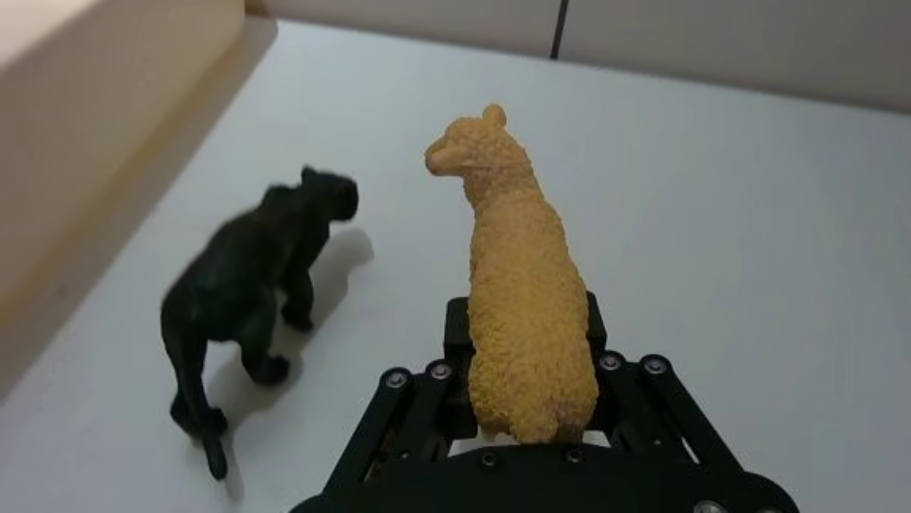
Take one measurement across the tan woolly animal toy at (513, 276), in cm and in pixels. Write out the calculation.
Actual size ≈ 2.6 cm
Edge pixels: (471, 285), (575, 265)
Size in the image = √((575 − 471)² + (285 − 265)²) = 106 px
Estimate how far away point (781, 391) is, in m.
0.234
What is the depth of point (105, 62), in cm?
22.4
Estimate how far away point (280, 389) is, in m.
0.202
